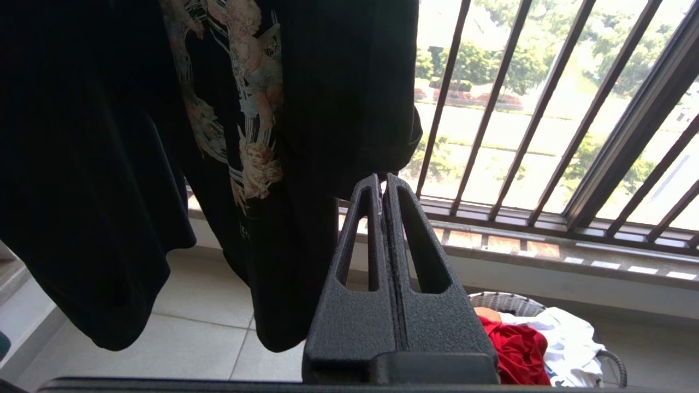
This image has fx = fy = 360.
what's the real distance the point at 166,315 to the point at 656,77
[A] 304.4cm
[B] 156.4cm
B
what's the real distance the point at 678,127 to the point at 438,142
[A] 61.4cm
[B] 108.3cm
A
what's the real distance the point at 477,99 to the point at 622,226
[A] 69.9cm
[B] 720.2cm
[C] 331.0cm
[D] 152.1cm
A
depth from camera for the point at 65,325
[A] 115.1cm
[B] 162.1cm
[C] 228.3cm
A
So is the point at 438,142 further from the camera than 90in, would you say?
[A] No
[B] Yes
A
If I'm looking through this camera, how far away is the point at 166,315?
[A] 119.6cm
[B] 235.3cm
A
